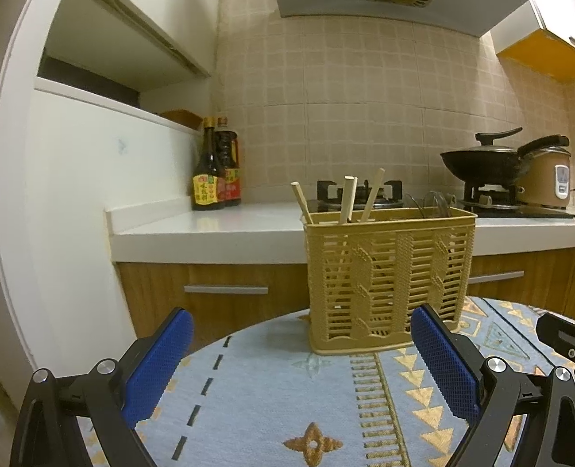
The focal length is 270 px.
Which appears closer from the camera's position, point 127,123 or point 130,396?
point 130,396

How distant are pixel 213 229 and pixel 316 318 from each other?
8.91 inches

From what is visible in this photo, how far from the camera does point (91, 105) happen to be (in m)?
0.34

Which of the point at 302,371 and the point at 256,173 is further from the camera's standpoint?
the point at 256,173

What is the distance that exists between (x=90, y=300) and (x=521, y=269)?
769 millimetres

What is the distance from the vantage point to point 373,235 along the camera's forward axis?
0.24 m

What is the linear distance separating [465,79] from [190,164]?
1097mm

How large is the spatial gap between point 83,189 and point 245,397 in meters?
0.39

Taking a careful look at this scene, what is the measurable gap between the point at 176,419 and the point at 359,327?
201 millimetres

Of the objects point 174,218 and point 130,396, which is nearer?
point 130,396

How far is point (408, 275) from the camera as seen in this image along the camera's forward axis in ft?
0.81

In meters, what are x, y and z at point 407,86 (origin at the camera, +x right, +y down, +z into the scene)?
(0.442, -0.555, 0.845)

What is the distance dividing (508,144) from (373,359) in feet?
3.77

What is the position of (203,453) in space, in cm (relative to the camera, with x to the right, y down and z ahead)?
(-6.7, 16.7, 14.9)

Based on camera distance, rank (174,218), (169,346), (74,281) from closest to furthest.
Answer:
(169,346), (74,281), (174,218)

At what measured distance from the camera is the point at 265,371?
9.97 inches

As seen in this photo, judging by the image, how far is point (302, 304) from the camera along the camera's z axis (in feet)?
1.36

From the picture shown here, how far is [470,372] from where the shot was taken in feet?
0.19

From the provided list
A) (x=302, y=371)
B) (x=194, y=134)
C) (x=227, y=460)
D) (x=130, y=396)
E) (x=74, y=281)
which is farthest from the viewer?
(x=194, y=134)

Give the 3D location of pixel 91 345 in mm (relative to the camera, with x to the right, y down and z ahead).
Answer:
(-327, 183, 336)

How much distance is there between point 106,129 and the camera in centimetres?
39.2

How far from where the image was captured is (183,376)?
0.24 m

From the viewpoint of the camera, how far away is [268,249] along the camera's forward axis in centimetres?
39.0
